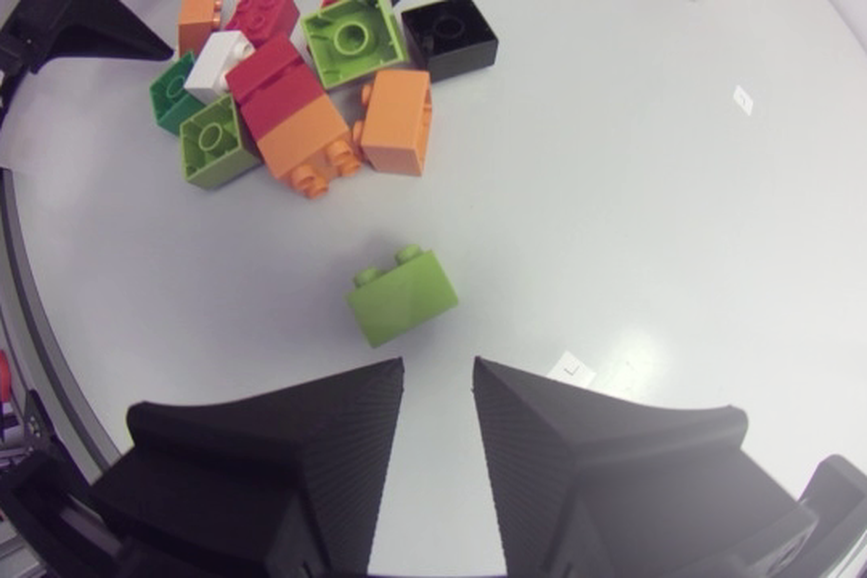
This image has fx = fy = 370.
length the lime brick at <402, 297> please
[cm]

3.1

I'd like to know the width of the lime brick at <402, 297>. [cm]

1.9

